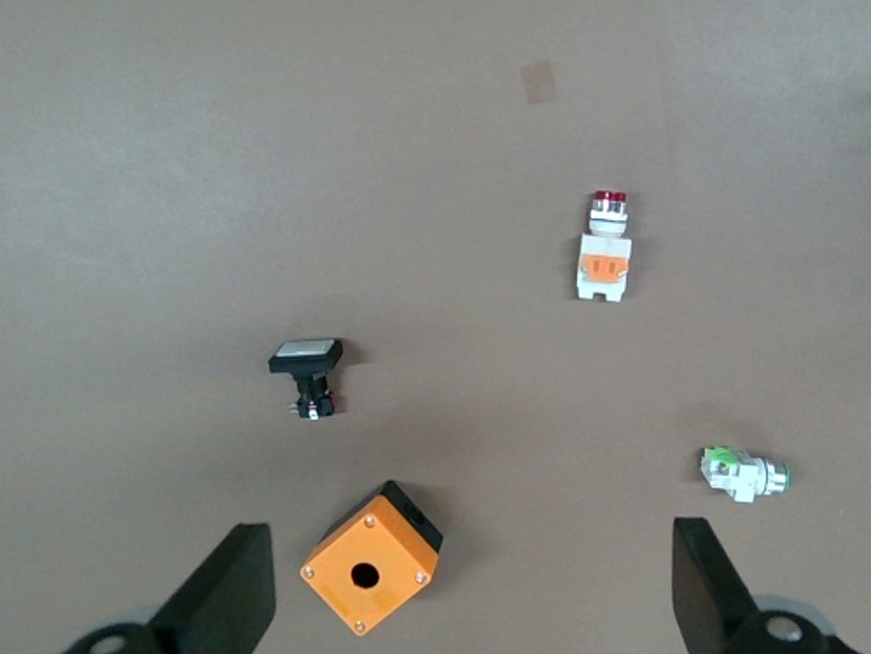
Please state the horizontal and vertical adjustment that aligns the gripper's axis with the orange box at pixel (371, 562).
Left 4.0 inches / down 7.0 inches
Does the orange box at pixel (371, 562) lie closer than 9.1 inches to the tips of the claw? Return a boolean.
False
